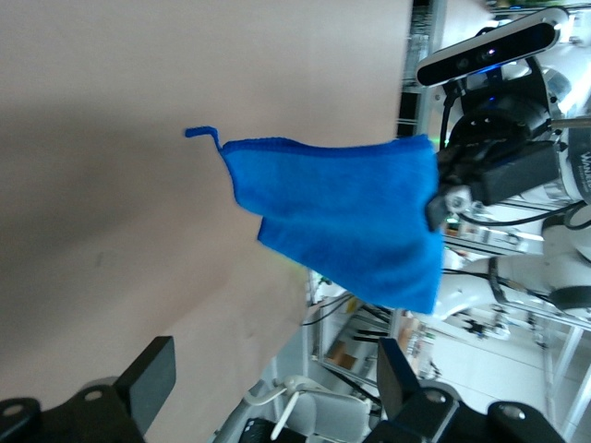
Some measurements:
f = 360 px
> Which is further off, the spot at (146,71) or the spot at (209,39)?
The spot at (209,39).
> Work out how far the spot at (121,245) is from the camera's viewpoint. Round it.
49 centimeters.
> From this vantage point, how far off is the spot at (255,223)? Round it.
76 centimeters.
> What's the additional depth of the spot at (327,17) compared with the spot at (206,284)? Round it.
17 centimeters.
